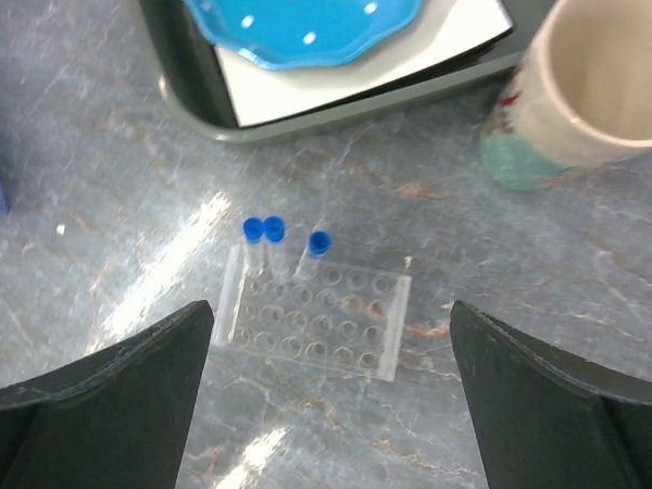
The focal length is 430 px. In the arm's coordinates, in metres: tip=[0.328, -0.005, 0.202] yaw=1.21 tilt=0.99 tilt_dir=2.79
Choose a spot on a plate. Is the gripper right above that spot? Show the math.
Plate: at (279, 32)
Going straight down, the gripper lands at: (336, 312)
Gap right in the picture: about -0.039 m
Gap up in the picture: about 0.203 m
Picture right, in the arm's axes = (cos(yaw), sin(yaw)) = (cos(1.21), sin(1.21)) = (0.353, 0.936)
Picture up, in the arm's axes = (-sin(yaw), cos(yaw)) = (-0.936, 0.353)
Move = gap right * picture right + gap up * picture up = -0.039 * (0.353, 0.936) + 0.203 * (-0.936, 0.353) = (-0.204, 0.035) m
Goal = tip + move = (0.328, -0.005) + (-0.204, 0.035) = (0.124, 0.030) m
Distance to move = sqrt((-0.204)^2 + 0.035^2) = 0.207 m
Lined up (within 0.02 m)? 0.207 >= 0.02, so no
